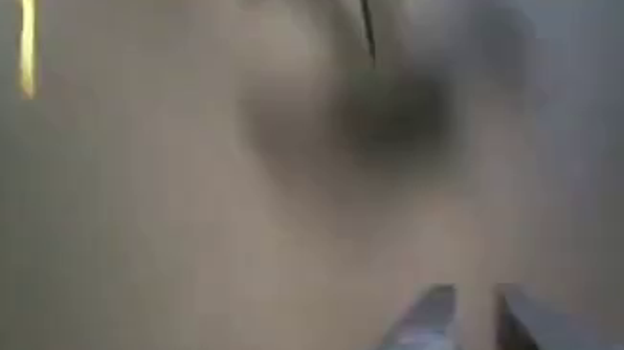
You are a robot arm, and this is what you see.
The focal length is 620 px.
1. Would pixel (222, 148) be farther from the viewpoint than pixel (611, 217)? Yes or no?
Yes
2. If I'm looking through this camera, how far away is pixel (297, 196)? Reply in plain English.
Roughly 29.5 cm.
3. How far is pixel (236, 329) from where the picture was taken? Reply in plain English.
28.4 cm from the camera.
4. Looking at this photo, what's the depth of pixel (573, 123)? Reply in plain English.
That's 27.2 cm.
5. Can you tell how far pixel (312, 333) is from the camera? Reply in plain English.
Roughly 27.5 cm.
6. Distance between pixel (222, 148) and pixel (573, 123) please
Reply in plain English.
Straight line: 16.5 cm.
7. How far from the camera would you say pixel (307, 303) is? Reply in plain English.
Depth: 28.0 cm.
